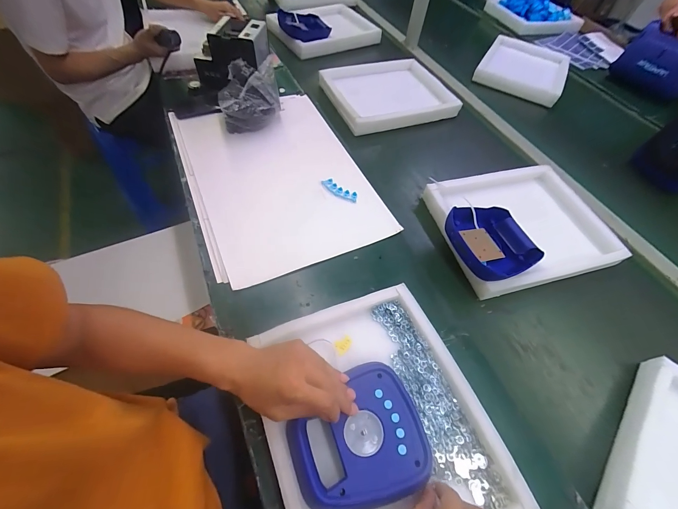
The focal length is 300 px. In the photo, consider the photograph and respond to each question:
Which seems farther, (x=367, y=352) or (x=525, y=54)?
(x=525, y=54)

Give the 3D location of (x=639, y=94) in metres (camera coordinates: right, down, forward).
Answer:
(1.109, -0.588, 1.094)

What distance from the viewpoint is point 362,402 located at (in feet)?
1.348

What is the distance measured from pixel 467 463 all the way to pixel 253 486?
0.392 m

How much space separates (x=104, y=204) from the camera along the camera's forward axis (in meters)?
1.887

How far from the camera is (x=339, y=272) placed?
589 millimetres

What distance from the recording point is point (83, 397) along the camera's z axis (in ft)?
1.109

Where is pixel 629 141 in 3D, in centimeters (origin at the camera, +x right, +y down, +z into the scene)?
(85.0, -33.2, 86.7)

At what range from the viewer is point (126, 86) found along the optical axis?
3.011ft

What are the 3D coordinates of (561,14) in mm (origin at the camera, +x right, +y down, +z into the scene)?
(990, -1068, 1319)

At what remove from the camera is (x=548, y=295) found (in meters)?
0.613

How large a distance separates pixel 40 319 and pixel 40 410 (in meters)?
0.099

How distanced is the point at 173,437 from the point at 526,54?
5.398 ft

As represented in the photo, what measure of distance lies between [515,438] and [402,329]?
0.751ft

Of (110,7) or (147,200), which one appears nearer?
(110,7)

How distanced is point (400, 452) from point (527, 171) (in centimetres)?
70.6

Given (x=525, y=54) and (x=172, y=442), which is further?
(x=525, y=54)

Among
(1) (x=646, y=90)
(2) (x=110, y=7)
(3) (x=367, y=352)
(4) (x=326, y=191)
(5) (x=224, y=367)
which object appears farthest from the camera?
(1) (x=646, y=90)

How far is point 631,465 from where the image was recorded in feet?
1.374

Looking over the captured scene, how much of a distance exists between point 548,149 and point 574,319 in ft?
2.333

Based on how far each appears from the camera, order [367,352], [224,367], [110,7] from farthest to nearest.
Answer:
[110,7] → [367,352] → [224,367]

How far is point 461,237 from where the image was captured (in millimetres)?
582

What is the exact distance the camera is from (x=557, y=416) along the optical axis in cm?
48.4
